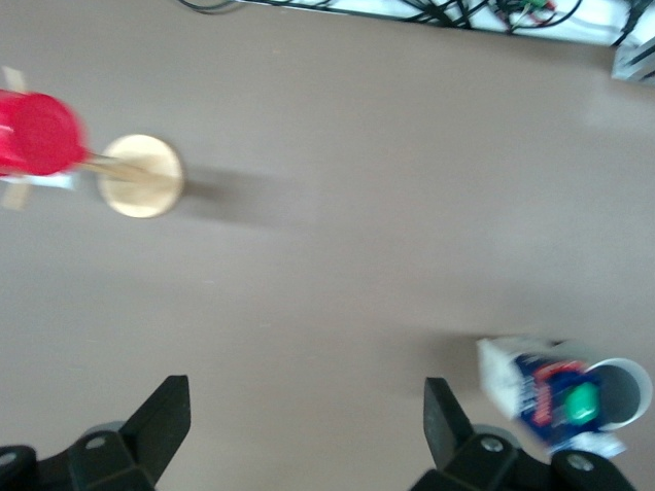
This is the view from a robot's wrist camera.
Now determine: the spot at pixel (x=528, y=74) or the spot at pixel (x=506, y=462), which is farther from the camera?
the spot at pixel (x=528, y=74)
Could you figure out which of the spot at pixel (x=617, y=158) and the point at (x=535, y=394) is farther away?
the spot at pixel (x=617, y=158)
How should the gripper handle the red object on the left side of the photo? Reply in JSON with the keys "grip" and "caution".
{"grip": "close gently around the red part", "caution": "move slowly so the wooden piece beside it is not knocked over"}
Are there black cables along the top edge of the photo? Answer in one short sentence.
Yes, black cables run along the top edge.
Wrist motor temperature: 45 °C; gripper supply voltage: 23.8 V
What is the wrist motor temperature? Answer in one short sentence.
The wrist motor temperature is 45 °C.
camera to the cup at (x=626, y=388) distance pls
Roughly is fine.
19 inches
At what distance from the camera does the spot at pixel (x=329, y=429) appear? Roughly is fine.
23 inches
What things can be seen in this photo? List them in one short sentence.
There is a red cup-like object, a wooden piece with a round disc, a white and blue item with a green cap, a white round-rimmed object, some cables, a grey slotted object and two black gripper fingers.
